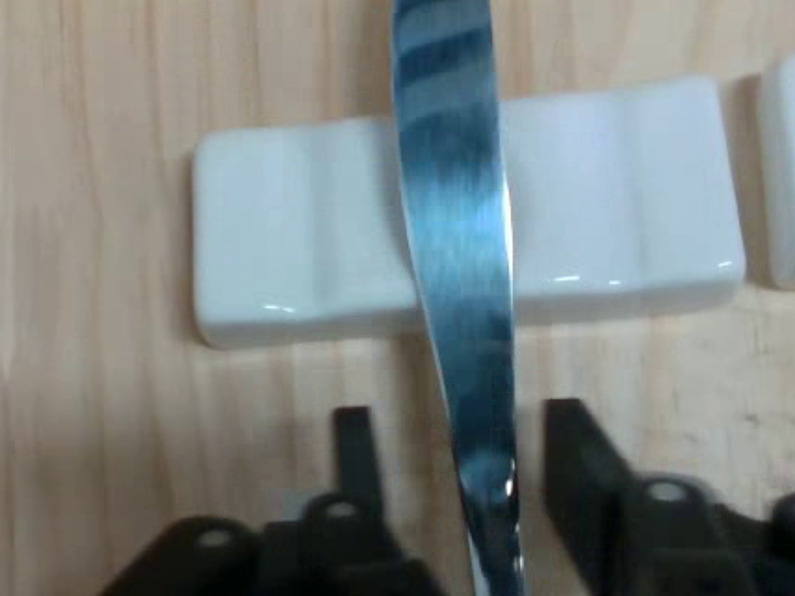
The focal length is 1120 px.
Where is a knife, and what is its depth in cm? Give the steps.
Location: (444, 71)
Opposite edges: (414, 272), (510, 263)
Apparent size = √((510 − 414)² + (272 − 263)²) = 96 px
Real size ≈ 1.8 cm
Depth = focal length × real size / apparent size = 1120 × 1.8 / 96 = 21.0 cm
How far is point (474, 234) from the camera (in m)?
0.207
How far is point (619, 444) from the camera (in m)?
0.222
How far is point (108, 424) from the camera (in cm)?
24.0
